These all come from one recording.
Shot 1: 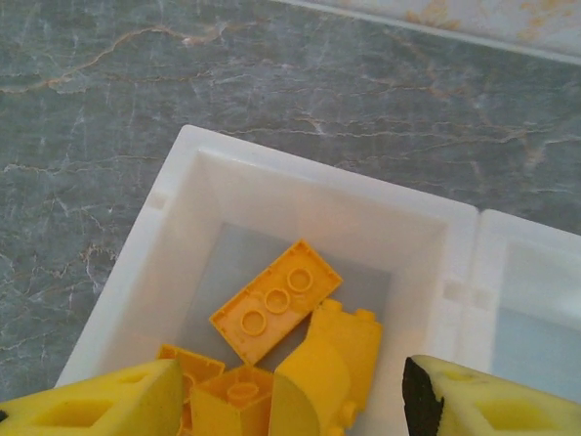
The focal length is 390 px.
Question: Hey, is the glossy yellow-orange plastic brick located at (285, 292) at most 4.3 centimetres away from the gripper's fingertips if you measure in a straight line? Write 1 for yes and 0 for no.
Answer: 0

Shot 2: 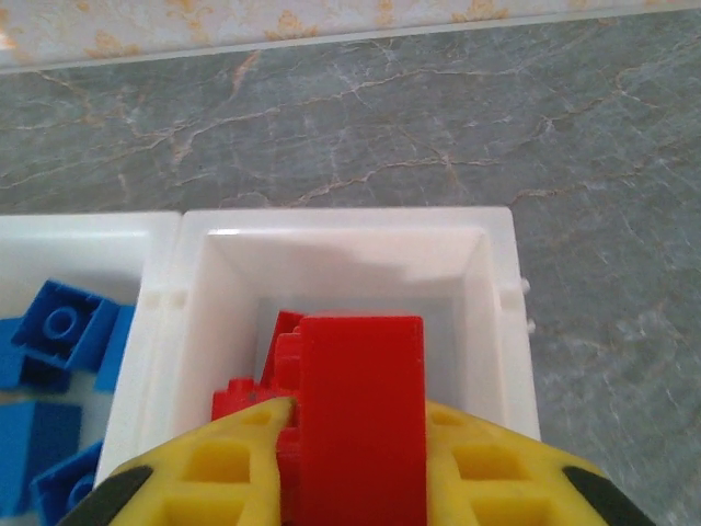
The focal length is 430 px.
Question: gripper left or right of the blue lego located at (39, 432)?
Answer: right

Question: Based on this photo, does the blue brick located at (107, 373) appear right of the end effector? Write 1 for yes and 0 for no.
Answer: 0

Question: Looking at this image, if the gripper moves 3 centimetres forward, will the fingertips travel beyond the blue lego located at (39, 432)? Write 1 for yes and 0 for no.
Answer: 0

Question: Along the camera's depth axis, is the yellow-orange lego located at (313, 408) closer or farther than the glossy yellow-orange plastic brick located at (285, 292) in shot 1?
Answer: closer

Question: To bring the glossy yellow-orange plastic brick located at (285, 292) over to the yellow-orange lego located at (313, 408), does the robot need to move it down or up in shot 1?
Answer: down

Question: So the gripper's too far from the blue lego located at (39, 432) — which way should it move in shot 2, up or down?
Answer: down

